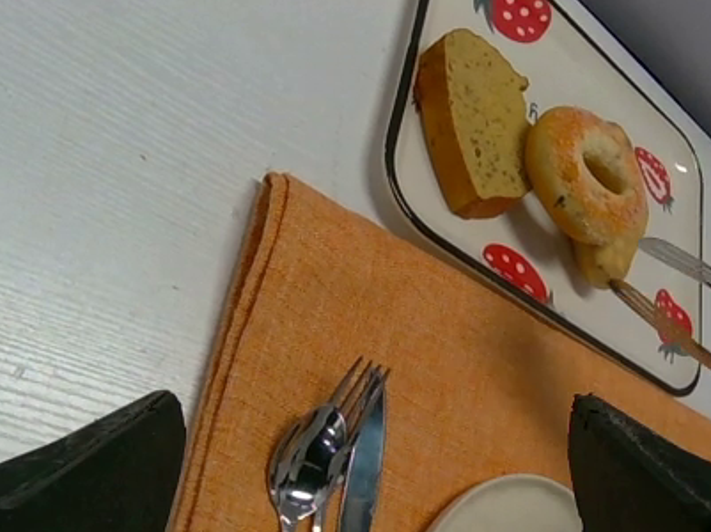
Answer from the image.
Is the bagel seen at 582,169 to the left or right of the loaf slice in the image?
Right
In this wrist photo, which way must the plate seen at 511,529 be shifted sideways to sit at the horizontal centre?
Left
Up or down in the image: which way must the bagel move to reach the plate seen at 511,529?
Down
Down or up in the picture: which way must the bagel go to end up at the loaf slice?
Up
